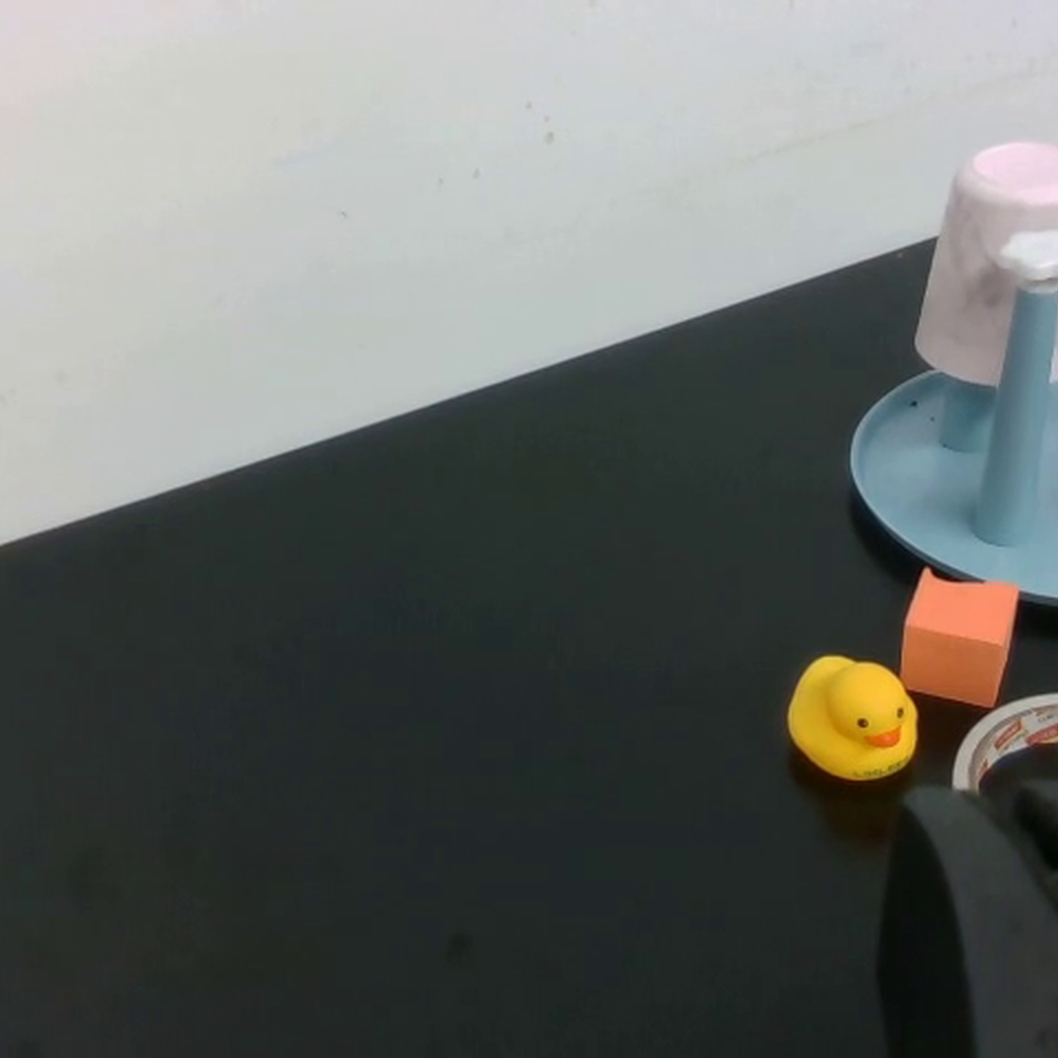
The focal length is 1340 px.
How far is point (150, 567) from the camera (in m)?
0.652
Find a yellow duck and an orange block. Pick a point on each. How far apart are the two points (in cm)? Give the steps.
Yellow duck: pixel (854, 721), depth ~ 49.6 cm
Orange block: pixel (959, 622), depth ~ 52.9 cm
Offset across the image ~ 6.1 cm
Depth offset = 52.9 - 49.6 = 3.3 cm
Straight-line distance = sqrt(offset across the image**2 + depth offset**2) = sqrt(6.1**2 + 3.3**2) = 6.9 cm
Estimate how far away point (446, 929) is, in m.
0.474
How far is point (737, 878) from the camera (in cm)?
47.8
